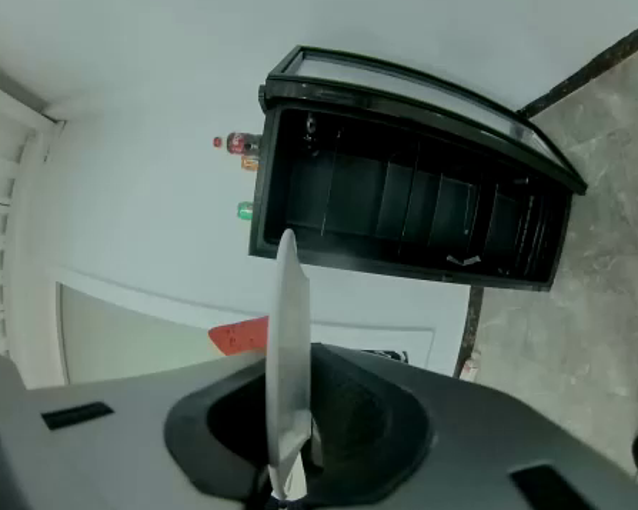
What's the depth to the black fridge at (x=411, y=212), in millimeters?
Somewhere near 790mm.
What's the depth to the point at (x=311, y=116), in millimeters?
Somewhere near 465mm.
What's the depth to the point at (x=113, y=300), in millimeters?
Somewhere near 831mm.
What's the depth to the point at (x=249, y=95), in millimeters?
Somewhere near 688mm.
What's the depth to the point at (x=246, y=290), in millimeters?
Somewhere near 856mm.
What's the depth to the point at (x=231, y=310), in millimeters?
Somewhere near 868mm.
